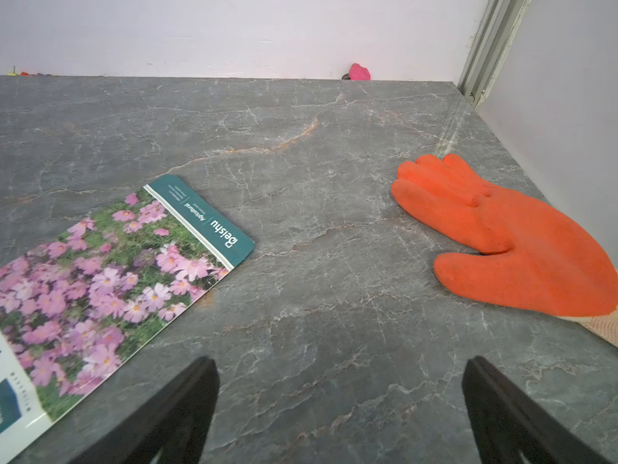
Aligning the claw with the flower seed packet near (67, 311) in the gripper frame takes 162 mm left and 24 mm down.
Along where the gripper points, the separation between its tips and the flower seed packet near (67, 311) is 52 mm.
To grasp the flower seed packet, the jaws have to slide left.
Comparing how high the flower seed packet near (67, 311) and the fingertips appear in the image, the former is higher.
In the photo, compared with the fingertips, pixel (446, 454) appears lower.
